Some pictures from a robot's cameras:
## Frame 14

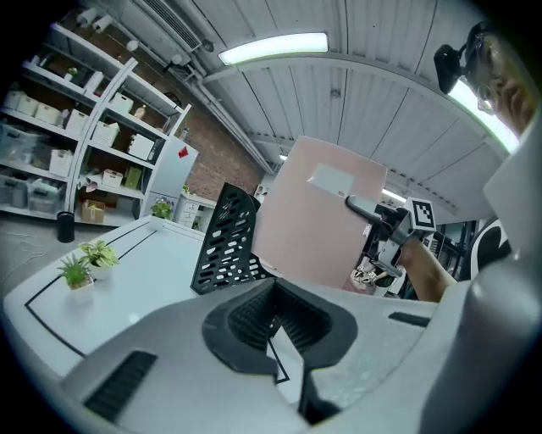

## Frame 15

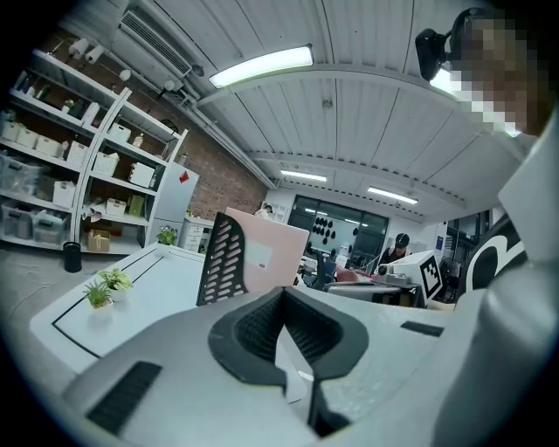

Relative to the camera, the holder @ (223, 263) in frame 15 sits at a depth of 34.4 cm.
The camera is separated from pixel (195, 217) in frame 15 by 285.8 cm.
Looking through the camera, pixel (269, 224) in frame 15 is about 32.6 cm away.
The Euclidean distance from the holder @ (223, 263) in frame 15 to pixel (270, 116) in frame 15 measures 269.2 cm.
